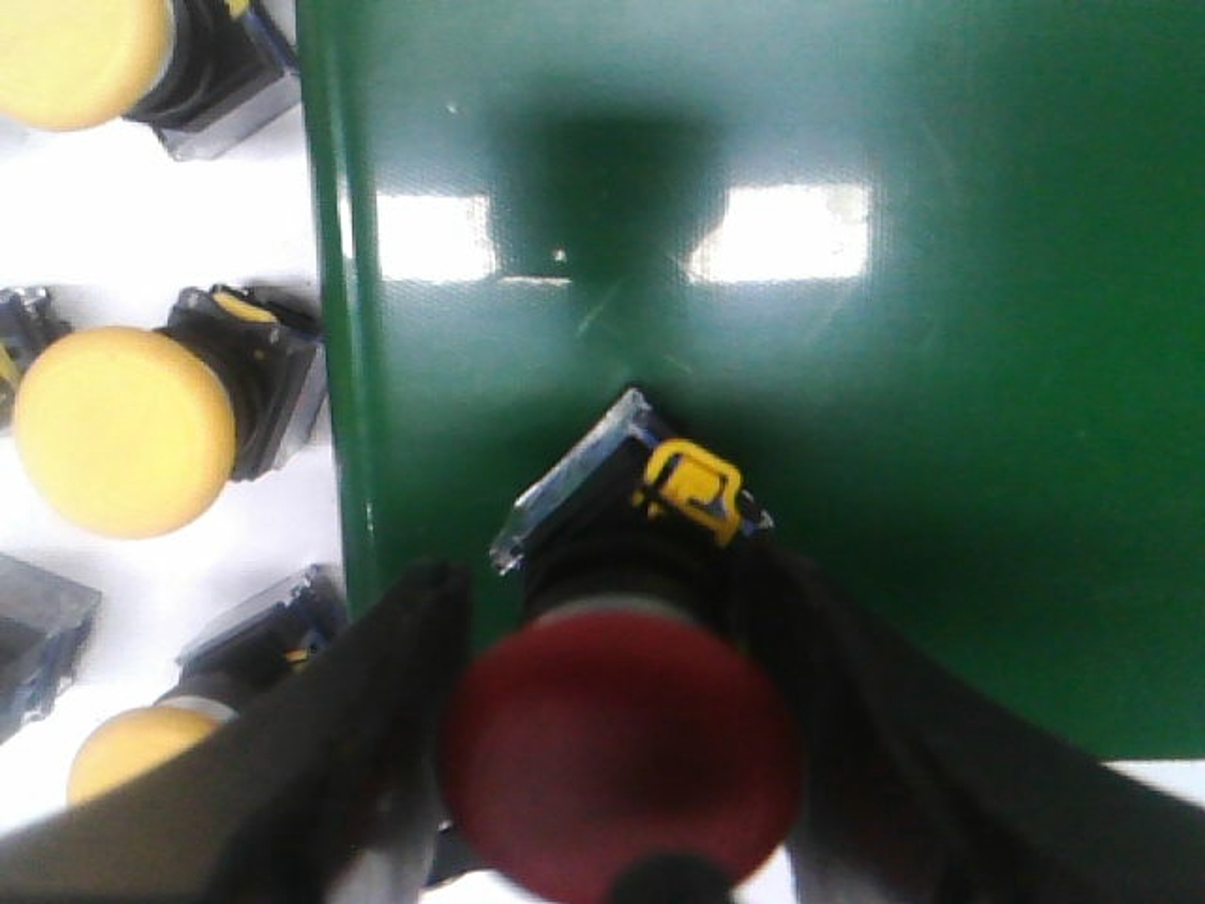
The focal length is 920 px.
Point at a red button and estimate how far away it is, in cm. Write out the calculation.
Location: (612, 739)
Endpoints: (444, 781), (795, 727)
Span in pixels = √((795 - 444)² + (781 - 727)²) = 355 px
Actual span ≈ 3.9 cm
Depth = focal length · actual span / span in pixels = 920 · 3.9 / 355 = 10.1 cm
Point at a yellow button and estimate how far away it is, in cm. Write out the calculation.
Location: (123, 419)
Endpoints: (16, 433), (234, 433)
Span in pixels = 234 - 16 = 218 px
Actual span ≈ 3.9 cm
Depth = focal length · actual span / span in pixels = 920 · 3.9 / 218 = 16.5 cm
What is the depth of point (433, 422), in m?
0.17
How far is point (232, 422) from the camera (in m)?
0.17
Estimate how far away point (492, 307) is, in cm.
16.1
